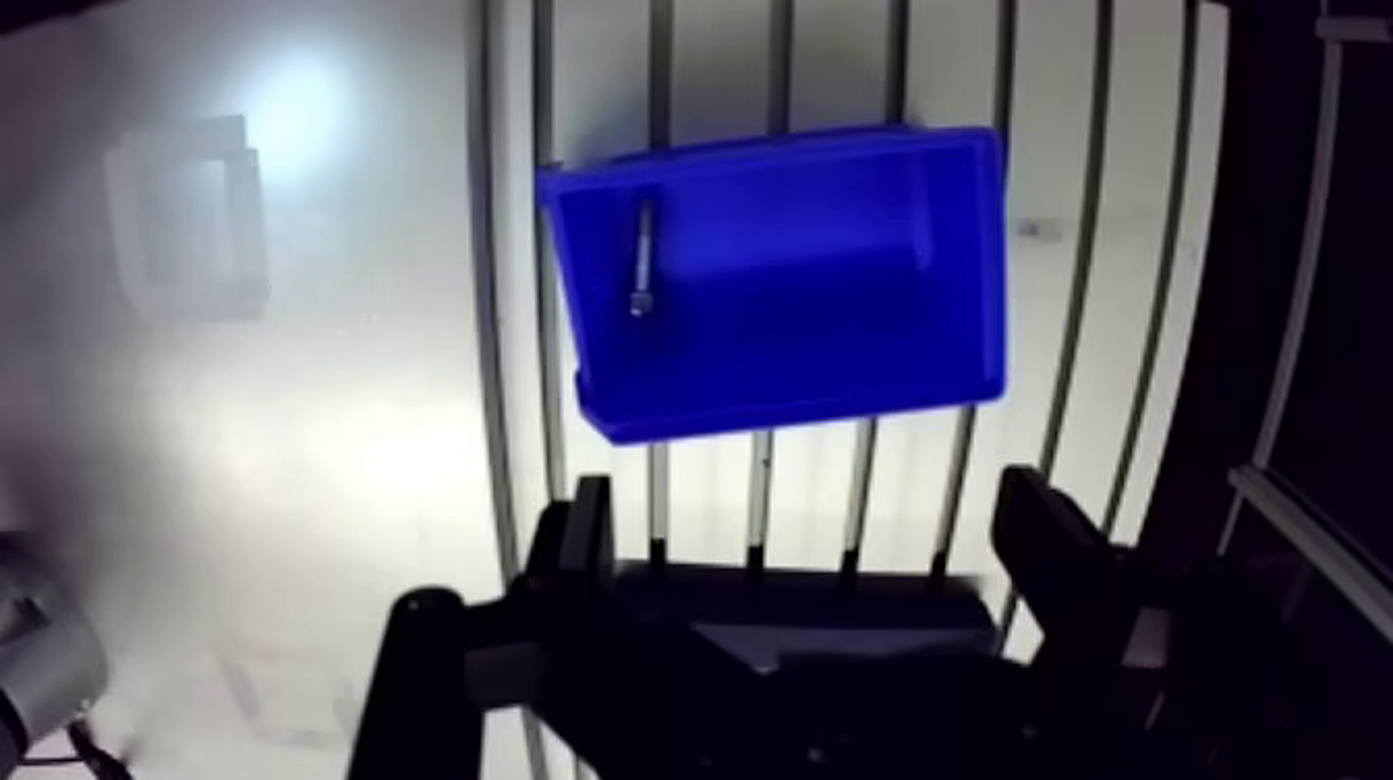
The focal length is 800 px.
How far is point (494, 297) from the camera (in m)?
0.353
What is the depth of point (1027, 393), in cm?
36.2
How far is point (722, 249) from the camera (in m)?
0.338
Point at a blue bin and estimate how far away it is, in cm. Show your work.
Pixel: (830, 395)
Edges: (764, 136), (799, 425)
Size in pixels = √((799 − 764)² + (425 − 136)²) = 291 px
Real size ≈ 10.7 cm
Depth = focal length × real size / size in pixels = 800 × 10.7 / 291 = 29.4 cm
